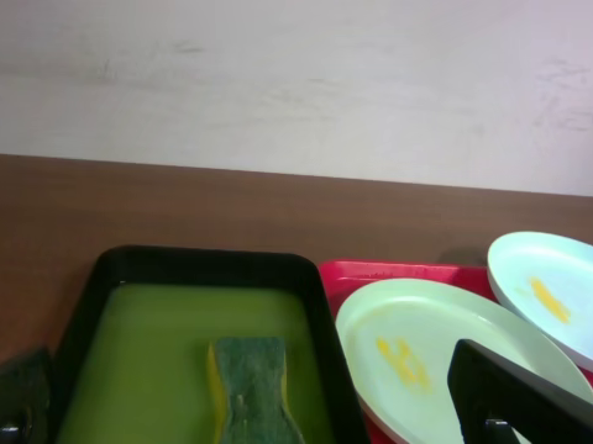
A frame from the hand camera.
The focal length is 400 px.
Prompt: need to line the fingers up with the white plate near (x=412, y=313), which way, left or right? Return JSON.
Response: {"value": "right"}

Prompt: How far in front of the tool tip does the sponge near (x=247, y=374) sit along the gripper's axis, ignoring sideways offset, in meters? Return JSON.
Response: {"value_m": 0.122}

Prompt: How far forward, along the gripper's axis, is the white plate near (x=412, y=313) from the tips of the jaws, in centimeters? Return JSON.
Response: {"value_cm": 22.2}

